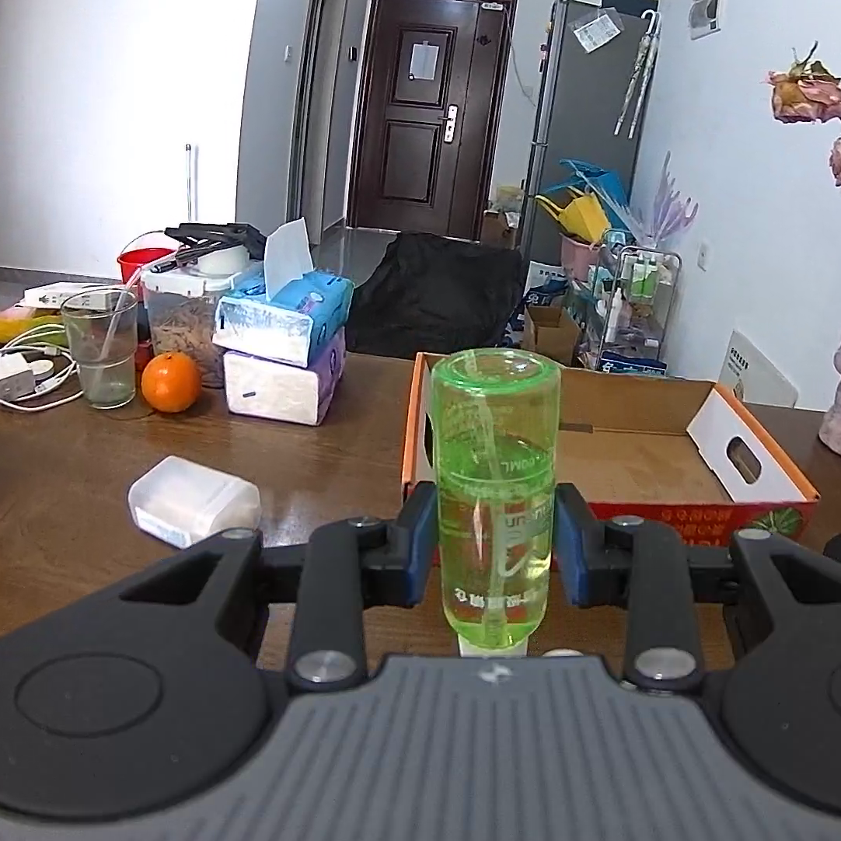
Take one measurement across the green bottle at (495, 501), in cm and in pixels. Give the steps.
Real size ≈ 2.7 cm
Opposite edges: (438, 499), (553, 505)
Apparent size = √((553 − 438)² + (505 − 499)²) = 115 px
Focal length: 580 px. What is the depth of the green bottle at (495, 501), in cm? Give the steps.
Depth = focal length × real size / apparent size = 580 × 2.7 / 115 = 13.6 cm
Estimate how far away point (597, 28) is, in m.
2.70
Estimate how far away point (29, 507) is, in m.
0.35
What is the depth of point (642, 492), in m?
0.53
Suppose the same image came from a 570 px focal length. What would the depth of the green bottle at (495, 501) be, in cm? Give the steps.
Depth = focal length × real size / apparent size = 570 × 2.7 / 115 = 13.4 cm
